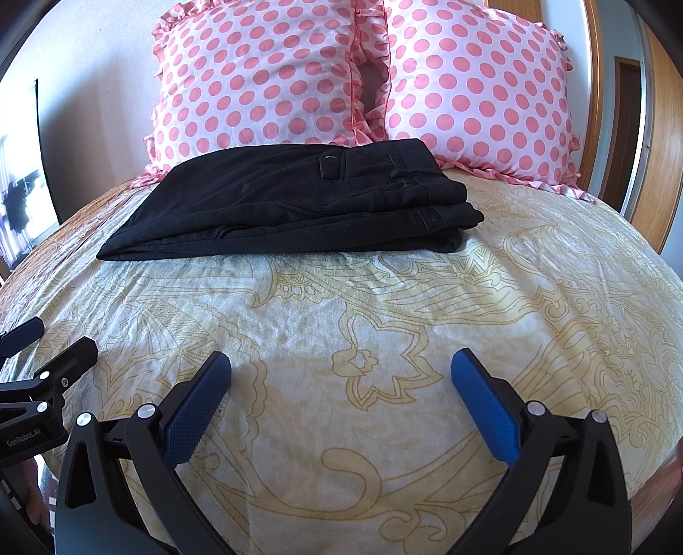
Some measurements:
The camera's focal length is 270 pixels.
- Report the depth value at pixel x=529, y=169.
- 0.348 m.
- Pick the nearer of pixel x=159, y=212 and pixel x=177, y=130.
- Pixel x=159, y=212.
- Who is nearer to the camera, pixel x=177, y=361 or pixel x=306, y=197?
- Pixel x=177, y=361.
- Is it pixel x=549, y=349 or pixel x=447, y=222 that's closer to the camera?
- Pixel x=549, y=349.
